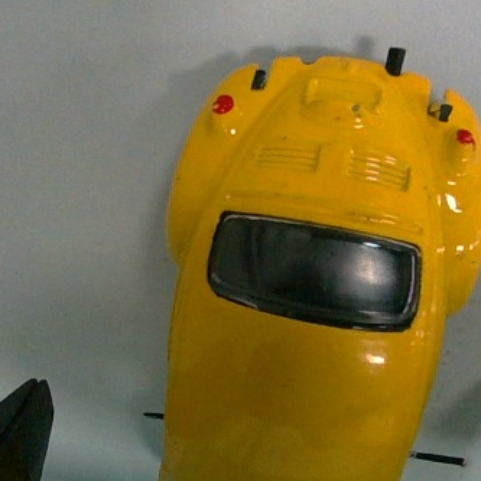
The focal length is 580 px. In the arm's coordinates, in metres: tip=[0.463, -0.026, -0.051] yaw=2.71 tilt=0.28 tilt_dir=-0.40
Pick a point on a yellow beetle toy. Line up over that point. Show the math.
Yellow beetle toy: at (315, 340)
Spot straight below the gripper: (272, 383)
Gap right in the picture ≈ 0.008 m
Gap up in the picture ≈ 0.023 m
Picture right, in the arm's axes = (cos(yaw), sin(yaw)) = (cos(2.71), sin(2.71)) = (-0.908, 0.418)
Picture up, in the arm's axes = (-sin(yaw), cos(yaw)) = (-0.418, -0.908)
Move = gap right × picture right + gap up × picture up = 0.008 × (-0.908, 0.418) + 0.023 × (-0.418, -0.908) = (-0.017, -0.018) m
Goal = tip + move = (0.463, -0.026) + (-0.017, -0.018) = (0.446, -0.044) m
Length of the move = √((-0.017)² + (-0.018)²) = 0.025 m
Already lined up (within 0.02 m)? 0.025 ≥ 0.02, so no
